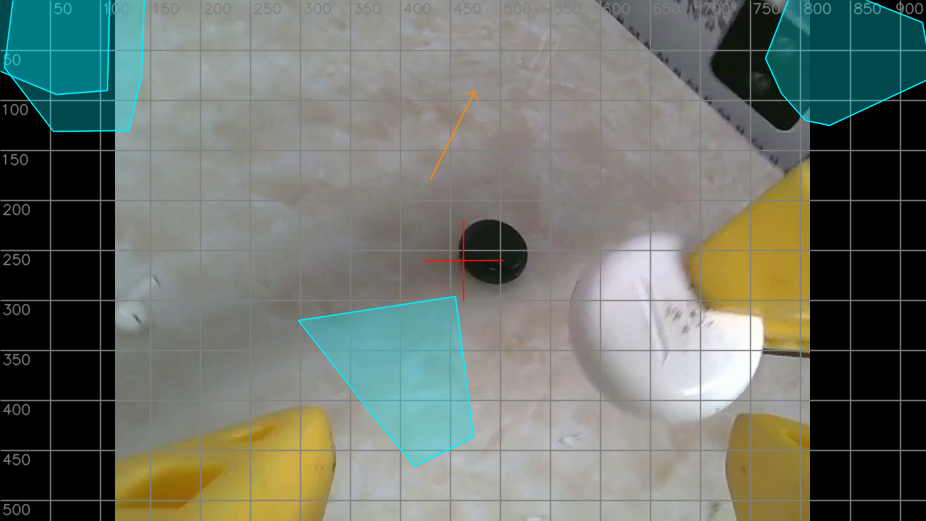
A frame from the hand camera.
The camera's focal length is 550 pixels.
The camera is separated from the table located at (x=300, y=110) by 41.5 cm.
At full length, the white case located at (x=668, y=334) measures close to 4.7 cm.
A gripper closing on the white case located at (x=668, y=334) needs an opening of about 3.3 cm.
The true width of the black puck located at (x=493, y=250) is 4.8 cm.
